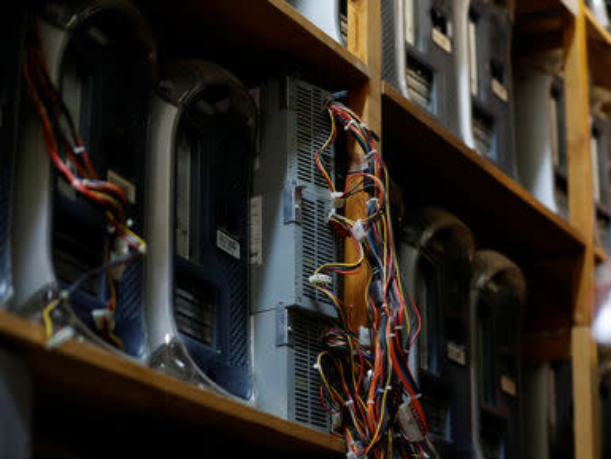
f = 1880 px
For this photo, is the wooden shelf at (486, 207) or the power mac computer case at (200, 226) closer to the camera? the power mac computer case
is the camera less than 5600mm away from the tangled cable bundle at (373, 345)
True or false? true
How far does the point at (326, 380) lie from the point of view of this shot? 2474mm
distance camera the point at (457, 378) 2878mm
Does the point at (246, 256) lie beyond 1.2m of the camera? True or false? true
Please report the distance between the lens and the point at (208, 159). 2426mm
